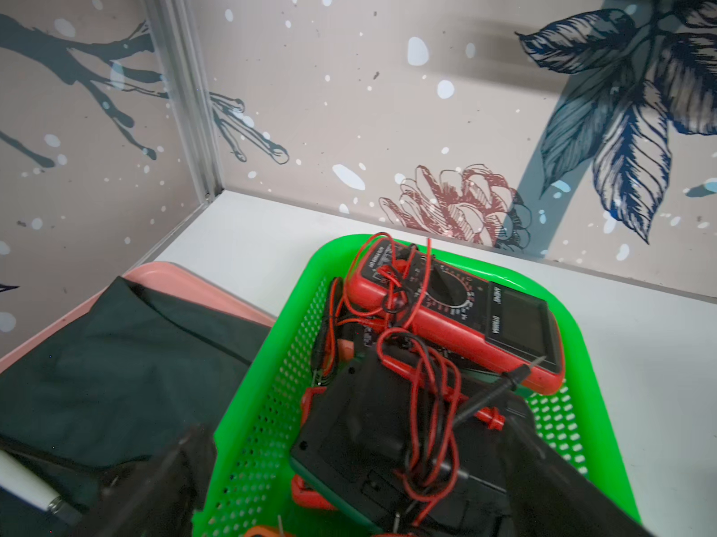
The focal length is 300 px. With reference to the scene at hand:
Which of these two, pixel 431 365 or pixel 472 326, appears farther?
pixel 472 326

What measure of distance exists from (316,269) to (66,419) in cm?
25.6

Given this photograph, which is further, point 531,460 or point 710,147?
point 710,147

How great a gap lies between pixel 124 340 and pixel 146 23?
39.9 cm

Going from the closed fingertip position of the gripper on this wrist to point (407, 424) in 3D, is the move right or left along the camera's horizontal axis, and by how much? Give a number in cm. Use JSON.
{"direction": "right", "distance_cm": 2.9}

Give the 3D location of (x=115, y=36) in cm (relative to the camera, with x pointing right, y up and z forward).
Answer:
(-30.5, 27.4, 37.0)

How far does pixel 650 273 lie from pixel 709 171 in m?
0.17

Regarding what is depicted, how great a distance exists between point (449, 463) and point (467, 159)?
0.43 metres

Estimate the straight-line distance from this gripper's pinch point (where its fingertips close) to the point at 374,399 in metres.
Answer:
0.10

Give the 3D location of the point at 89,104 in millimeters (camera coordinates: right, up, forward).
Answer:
(-329, 188, 362)

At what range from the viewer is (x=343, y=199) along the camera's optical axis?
0.57 metres

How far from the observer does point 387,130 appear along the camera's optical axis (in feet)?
1.57

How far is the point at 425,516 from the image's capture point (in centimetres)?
18.6

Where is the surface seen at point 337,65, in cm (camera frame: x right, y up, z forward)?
(-3.2, 28.0, 43.9)

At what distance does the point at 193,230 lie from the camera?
1.551ft

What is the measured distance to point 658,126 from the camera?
40.6 centimetres

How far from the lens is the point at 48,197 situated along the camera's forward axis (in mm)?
342

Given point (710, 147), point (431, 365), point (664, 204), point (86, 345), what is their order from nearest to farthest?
1. point (431, 365)
2. point (86, 345)
3. point (710, 147)
4. point (664, 204)

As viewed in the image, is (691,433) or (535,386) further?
(691,433)

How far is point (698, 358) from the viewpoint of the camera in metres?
0.40

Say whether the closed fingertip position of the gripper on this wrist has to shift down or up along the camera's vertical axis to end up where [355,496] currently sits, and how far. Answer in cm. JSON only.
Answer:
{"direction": "down", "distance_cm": 8.7}

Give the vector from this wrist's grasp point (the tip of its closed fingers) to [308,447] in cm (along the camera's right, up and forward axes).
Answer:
(-3.4, -6.7, 11.5)

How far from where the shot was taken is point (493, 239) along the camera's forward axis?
21.50 inches

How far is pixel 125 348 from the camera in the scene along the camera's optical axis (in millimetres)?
307

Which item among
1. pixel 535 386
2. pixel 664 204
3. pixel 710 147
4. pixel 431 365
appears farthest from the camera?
pixel 664 204

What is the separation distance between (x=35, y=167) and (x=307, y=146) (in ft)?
1.13

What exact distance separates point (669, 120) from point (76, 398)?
75.0 centimetres
